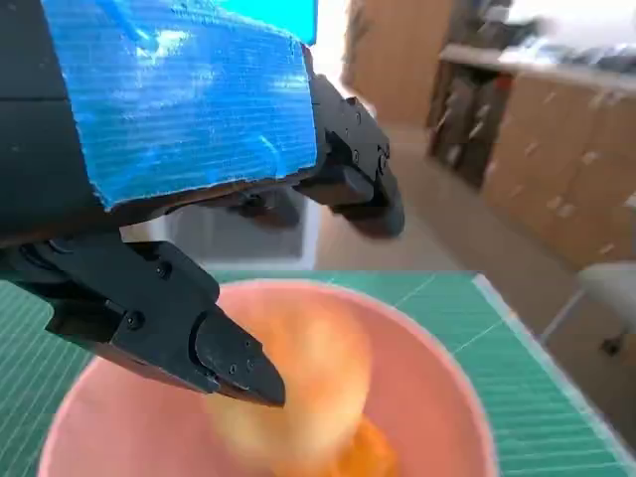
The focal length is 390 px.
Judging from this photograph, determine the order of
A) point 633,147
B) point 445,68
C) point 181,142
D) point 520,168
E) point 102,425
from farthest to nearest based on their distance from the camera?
point 445,68, point 520,168, point 633,147, point 102,425, point 181,142

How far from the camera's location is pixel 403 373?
0.24m

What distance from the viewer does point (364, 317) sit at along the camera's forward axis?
25.3 centimetres

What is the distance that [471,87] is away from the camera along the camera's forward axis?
8.844 feet

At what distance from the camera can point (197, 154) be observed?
63 mm

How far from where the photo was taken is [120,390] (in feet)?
0.67

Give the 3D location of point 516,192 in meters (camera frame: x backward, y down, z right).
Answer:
(-2.162, -0.272, 1.112)

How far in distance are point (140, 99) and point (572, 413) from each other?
0.38 meters

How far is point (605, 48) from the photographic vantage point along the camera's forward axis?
6.395 ft

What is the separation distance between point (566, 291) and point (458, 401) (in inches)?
69.57

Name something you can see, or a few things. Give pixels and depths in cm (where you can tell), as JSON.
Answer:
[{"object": "bread", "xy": [307, 388]}, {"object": "bowl", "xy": [437, 378], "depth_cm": 21.9}]

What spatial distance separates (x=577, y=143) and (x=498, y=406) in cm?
190.3

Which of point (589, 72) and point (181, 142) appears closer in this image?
point (181, 142)

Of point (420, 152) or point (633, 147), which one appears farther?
point (420, 152)

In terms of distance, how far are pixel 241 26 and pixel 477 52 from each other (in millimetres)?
3175

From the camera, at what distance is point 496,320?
405mm

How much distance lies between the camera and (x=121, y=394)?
8.02 inches

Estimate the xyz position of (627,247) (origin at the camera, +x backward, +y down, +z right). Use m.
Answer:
(-1.555, 0.028, 1.252)
